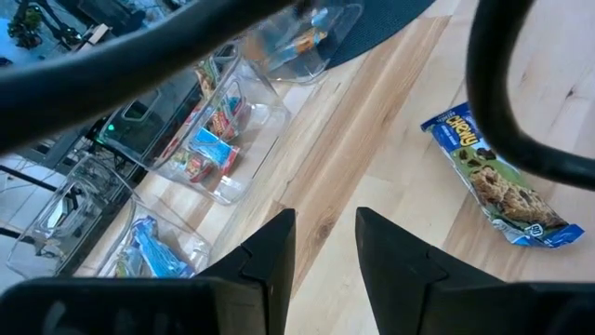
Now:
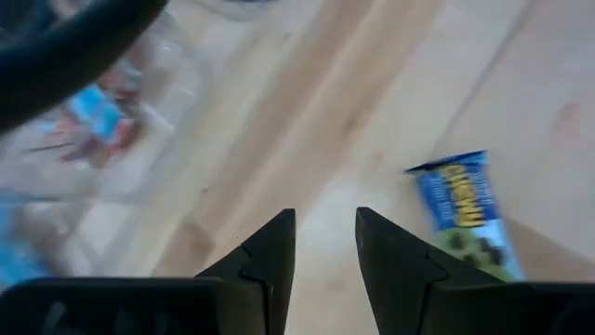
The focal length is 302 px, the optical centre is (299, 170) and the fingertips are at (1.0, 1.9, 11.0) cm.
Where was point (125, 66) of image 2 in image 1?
[233, 122]
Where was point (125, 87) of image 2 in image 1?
[233, 134]
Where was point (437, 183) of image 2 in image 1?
[445, 128]
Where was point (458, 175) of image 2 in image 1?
[457, 119]
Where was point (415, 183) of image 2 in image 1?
[433, 139]
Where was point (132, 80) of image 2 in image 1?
[237, 129]
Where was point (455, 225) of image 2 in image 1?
[460, 147]
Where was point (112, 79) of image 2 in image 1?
[225, 129]
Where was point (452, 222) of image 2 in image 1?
[458, 146]
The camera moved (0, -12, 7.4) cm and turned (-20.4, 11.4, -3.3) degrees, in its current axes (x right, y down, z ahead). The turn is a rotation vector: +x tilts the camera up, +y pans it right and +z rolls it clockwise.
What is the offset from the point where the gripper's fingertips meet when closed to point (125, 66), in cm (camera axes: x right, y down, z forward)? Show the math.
In image 1: (233, 122)
Lens distortion: small
Corrected for the turn = (233, 122) rotated by (20.4, -11.4, 3.3) degrees = (158, -16)
Shift in y = -16 - 66 = -82 px
Pixels from centre = -16 - 170 = -186 px
Depth = (focal length * move down - pixels from centre * move ahead) / shift = (302 * (-12) - (-186) * 7.4) / (-82) = (-3624 - (-1376.4)) / (-82) = -2247.6 / (-82) = 27.4 cm
Right of the camera: about -16.1 cm
Down from the camera: about -9.5 cm
Offset = (right, down, depth) - fingertips = (-16.1, -9.5, 27.4) - (1.0, 1.9, 11.0) = (-17.1, -11.4, 16.4) cm
Is that point where the fingertips would close? no
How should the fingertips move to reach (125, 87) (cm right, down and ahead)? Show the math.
In image 1: (233, 134)
Lens distortion: small
Corrected for the turn = (233, 134) rotated by (20.4, -11.4, 3.3) degrees = (159, 0)
Shift in y = 0 - 87 = -87 px
Pixels from centre = 0 - 170 = -170 px
Depth = (focal length * move down - pixels from centre * move ahead) / shift = (302 * (-12) - (-170) * 7.4) / (-87) = (-3624 - (-1258)) / (-87) = -2366 / (-87) = 27.2 cm
Right of the camera: about -15.9 cm
Down from the camera: about -7.5 cm
Offset = (right, down, depth) - fingertips = (-15.9, -7.5, 27.2) - (1.0, 1.9, 11.0) = (-16.9, -9.4, 16.2) cm
Is that point where the fingertips would close? no
